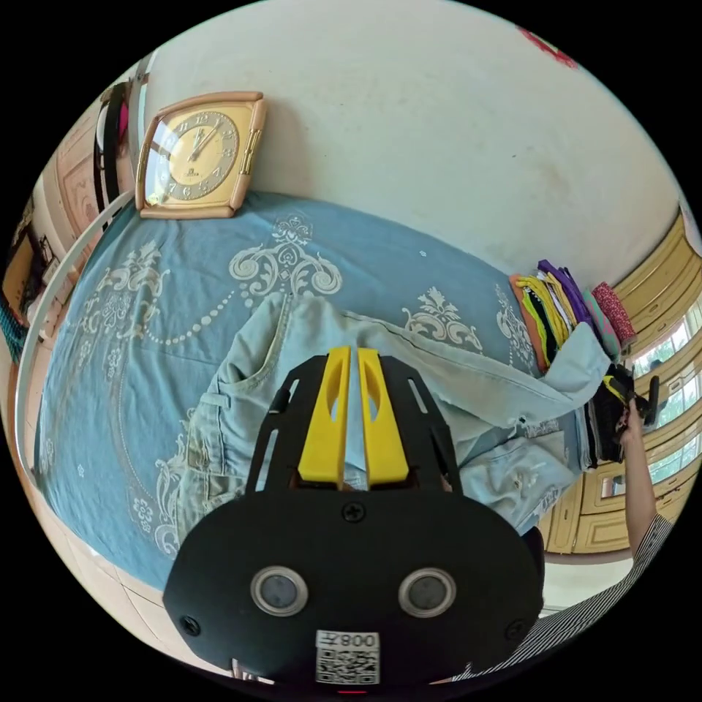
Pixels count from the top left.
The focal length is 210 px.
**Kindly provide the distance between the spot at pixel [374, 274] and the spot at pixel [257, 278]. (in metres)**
approx 0.272 m

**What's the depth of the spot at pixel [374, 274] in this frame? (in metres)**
I'd say 0.481 m.

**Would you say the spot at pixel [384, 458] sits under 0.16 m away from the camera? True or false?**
true

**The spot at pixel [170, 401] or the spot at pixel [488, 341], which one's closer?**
It looks like the spot at pixel [170, 401] is nearer.

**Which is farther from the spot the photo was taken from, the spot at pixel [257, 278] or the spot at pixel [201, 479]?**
My answer is the spot at pixel [257, 278].

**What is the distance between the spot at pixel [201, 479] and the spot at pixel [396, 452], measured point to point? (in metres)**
0.298 m

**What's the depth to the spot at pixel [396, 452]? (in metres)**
Roughly 0.068 m from the viewpoint.

